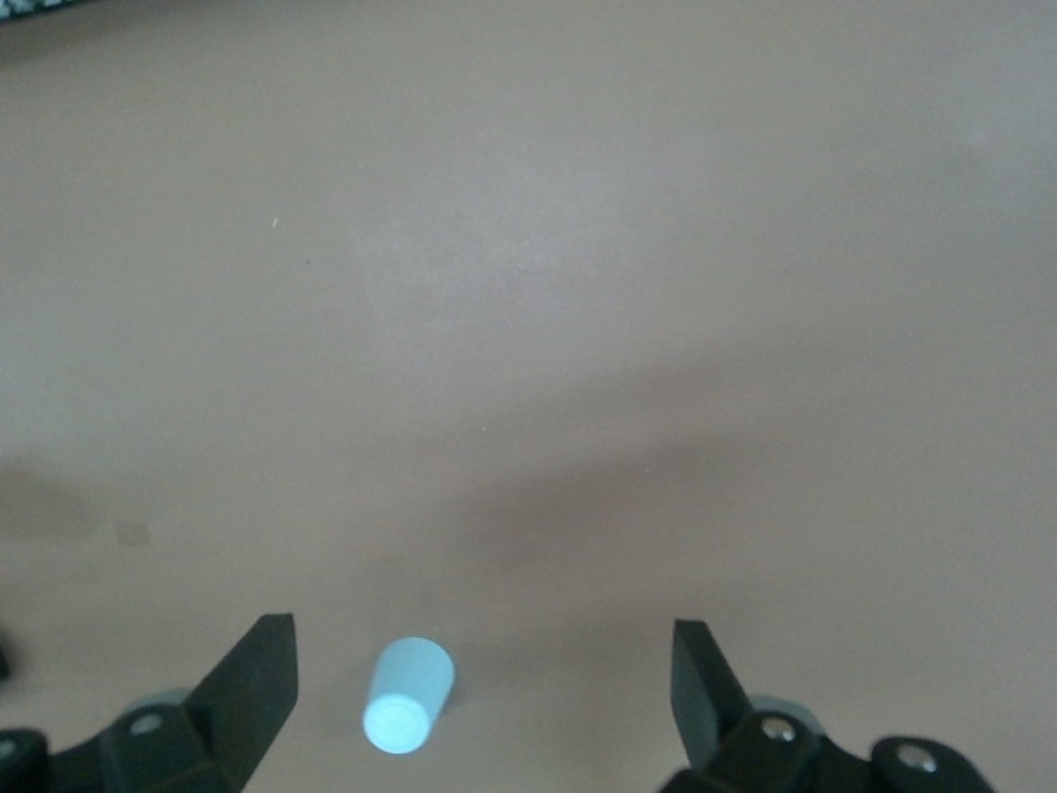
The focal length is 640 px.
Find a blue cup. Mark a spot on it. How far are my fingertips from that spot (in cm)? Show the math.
Where the fingertips would meet: at (490, 631), depth ≈ 16.4 cm
Blue cup: at (408, 696), depth ≈ 53.7 cm
Forward = object depth - fingertip depth = 53.7 - 16.4 = 37.3 cm
Right of the fingertips ≈ -9.4 cm
Down from the fingertips ≈ 19.1 cm
Straight-line distance = sqrt(forward^2 + right^2 + down^2) = sqrt(37.3^2 + (-9.4)^2 + 19.1^2) = 42.9 cm
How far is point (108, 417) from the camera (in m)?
0.59
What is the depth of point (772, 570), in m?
0.60
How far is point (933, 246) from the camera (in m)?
0.56
